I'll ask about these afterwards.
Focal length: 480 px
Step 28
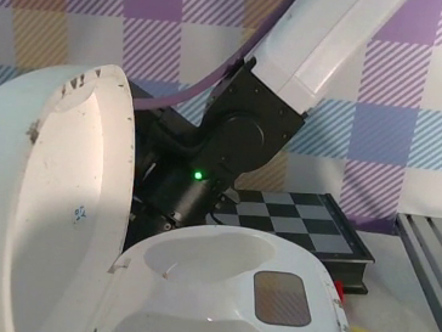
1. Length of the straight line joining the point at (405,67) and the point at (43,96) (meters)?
0.680 m
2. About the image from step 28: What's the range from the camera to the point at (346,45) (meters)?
0.315 m
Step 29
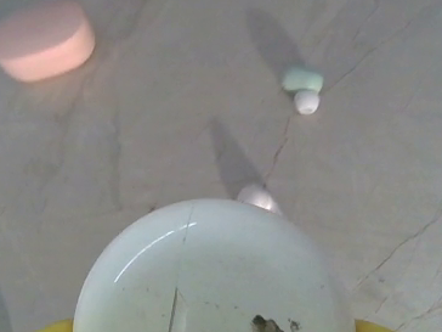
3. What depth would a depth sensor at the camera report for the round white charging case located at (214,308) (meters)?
0.075 m
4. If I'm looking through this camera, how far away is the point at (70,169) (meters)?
0.251 m
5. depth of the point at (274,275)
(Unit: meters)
0.077 m
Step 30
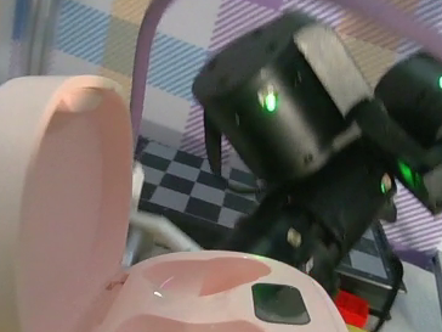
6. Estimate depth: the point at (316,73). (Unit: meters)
0.215 m
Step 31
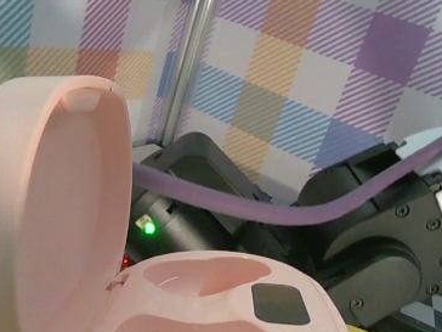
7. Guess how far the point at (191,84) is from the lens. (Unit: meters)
0.916 m
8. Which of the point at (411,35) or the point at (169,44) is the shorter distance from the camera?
the point at (411,35)
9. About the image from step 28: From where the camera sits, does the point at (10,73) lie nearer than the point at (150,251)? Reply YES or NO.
NO
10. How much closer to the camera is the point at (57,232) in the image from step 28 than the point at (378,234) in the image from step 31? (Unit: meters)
0.135 m
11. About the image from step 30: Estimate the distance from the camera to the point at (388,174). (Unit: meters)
0.251 m
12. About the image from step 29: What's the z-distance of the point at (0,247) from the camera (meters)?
0.235 m
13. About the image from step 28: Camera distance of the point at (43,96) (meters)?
0.061 m
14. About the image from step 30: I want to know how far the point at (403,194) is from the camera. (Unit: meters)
0.720 m
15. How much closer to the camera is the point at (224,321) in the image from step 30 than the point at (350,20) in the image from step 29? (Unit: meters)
0.201 m
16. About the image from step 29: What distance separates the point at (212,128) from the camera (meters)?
0.249 m
